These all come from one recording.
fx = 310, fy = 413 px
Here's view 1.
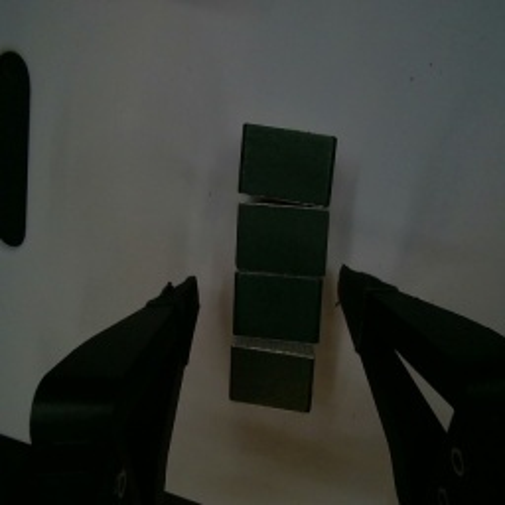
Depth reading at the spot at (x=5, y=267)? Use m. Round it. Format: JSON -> {"estimate_m": 0.20}
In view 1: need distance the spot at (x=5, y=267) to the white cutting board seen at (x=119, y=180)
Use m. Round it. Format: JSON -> {"estimate_m": 0.09}
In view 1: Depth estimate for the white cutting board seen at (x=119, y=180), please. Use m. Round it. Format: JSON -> {"estimate_m": 0.19}
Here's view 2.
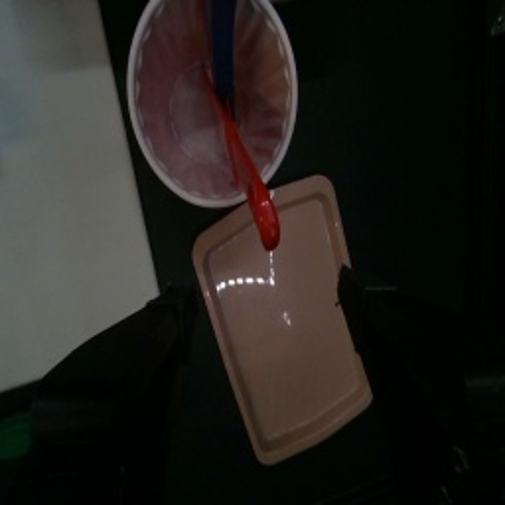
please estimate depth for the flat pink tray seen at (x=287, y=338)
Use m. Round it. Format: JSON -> {"estimate_m": 0.33}
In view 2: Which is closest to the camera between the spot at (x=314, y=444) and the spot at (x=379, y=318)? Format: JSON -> {"estimate": "spot at (x=379, y=318)"}
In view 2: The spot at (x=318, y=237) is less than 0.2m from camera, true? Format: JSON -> {"estimate": false}
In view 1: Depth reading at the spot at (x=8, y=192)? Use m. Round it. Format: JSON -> {"estimate_m": 0.19}
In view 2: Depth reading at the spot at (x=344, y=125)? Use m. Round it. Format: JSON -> {"estimate_m": 0.31}
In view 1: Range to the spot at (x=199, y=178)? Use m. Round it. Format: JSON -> {"estimate_m": 0.18}
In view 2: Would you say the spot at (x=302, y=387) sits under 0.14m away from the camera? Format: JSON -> {"estimate": false}
